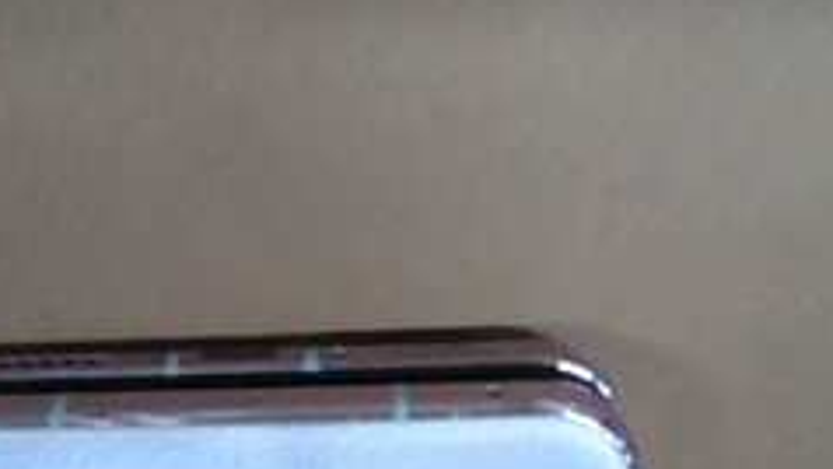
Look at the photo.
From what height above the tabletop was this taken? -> It's 12.4 centimeters up.
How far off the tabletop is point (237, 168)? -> It's 0.0 centimeters up.
